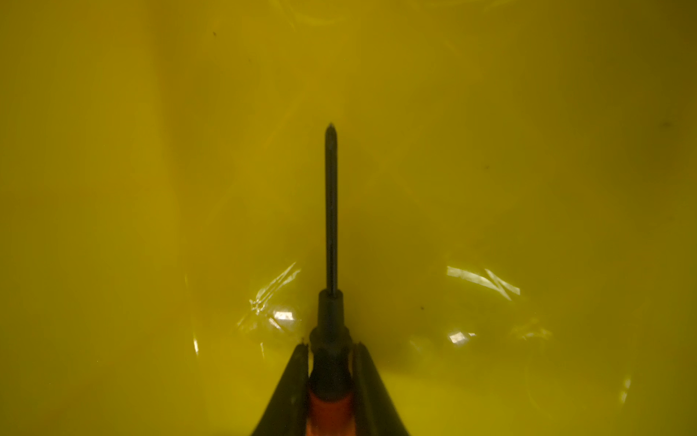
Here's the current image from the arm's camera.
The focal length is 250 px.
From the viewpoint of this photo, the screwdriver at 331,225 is 8.2 cm away.
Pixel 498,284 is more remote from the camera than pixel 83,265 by 2.7 cm.
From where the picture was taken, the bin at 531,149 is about 7.5 cm away.
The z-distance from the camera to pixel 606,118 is 7.2 cm.
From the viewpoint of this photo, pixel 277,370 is 10.7 cm away.
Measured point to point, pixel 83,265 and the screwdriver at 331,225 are 6.8 cm apart.
